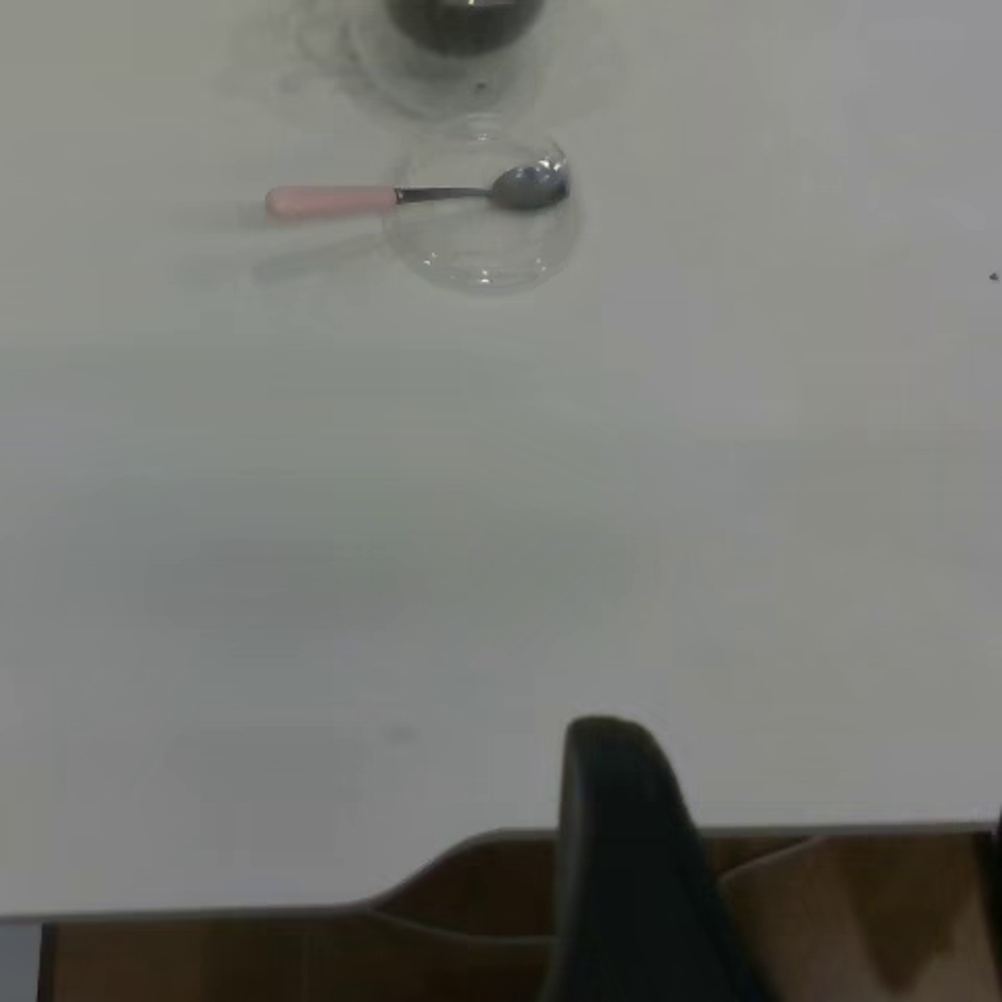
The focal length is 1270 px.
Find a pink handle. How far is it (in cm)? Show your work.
Location: (289, 203)
Edge pixels: (268, 202), (395, 202)
Size in pixels = 395 - 268 = 127 px
Real size: about 5.7 cm
Distance = focal length * real size / size in pixels = 1270 * 5.7 / 127 = 57.0 cm
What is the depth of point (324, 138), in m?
0.592
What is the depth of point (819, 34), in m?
0.631
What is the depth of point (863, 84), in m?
0.618
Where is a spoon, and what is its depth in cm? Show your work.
Location: (535, 186)
Edge pixels: (269, 214), (568, 181)
Size in pixels = sqrt((568 - 269)^2 + (214 - 181)^2) = 301 px
Real size: about 13.6 cm
Distance = focal length * real size / size in pixels = 1270 * 13.6 / 301 = 57.4 cm
